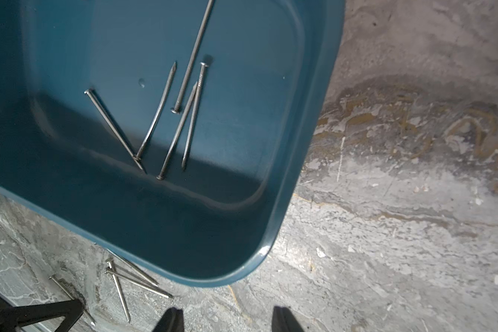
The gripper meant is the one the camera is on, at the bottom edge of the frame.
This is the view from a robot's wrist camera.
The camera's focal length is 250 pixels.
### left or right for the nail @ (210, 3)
I'm going with left.

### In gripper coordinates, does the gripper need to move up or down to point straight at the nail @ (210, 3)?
It's up.

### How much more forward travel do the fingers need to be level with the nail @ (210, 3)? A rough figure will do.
10cm or so.

